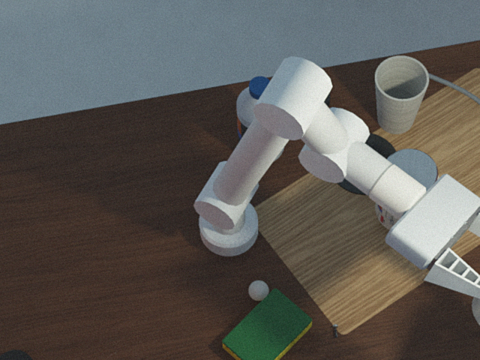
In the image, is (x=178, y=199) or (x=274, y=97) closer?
(x=274, y=97)

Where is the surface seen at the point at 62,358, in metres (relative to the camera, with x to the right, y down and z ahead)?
(-0.238, 0.240, 1.701)

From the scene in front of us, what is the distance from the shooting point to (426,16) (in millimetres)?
2942

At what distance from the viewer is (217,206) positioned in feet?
5.406

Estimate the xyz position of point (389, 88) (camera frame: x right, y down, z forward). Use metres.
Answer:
(0.217, -0.133, 1.838)

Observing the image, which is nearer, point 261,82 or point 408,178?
point 408,178

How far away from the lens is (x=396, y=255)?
1760 mm

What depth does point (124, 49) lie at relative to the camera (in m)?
2.920

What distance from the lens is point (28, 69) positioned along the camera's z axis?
2901 millimetres

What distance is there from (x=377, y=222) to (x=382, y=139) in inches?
5.27

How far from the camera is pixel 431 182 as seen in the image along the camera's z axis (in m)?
1.683

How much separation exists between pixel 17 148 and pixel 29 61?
1088 millimetres

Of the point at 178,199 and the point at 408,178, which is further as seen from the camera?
the point at 178,199

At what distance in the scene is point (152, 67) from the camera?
9.494 ft

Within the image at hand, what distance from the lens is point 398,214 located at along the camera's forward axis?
1496 mm

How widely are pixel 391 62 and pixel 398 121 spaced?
0.085 meters

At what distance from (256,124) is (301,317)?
355 mm

